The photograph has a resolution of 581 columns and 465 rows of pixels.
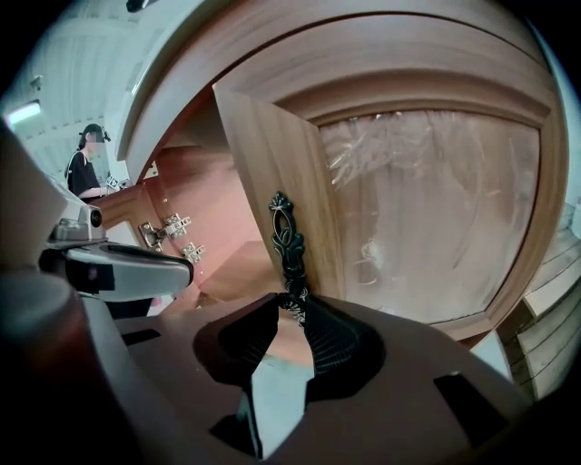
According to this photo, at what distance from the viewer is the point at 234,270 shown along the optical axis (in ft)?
1.063

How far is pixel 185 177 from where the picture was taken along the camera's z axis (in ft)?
0.898

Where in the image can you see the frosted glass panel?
[427,213]

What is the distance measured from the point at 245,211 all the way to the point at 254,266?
9.08 inches

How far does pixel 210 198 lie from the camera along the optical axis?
34.2 cm

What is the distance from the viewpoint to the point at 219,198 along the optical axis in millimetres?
372

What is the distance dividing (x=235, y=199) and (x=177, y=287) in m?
0.386

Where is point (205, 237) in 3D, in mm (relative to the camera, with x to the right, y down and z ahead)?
(-220, 25, 321)

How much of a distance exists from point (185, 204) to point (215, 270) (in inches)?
7.31

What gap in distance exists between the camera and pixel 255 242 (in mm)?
442

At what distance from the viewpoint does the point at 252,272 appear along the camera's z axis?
0.303m

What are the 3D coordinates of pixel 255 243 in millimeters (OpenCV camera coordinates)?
(-115, 52, 438)

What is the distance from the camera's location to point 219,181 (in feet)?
1.223

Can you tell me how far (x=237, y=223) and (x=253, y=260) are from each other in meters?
0.154

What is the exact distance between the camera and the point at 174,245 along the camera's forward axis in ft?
0.795
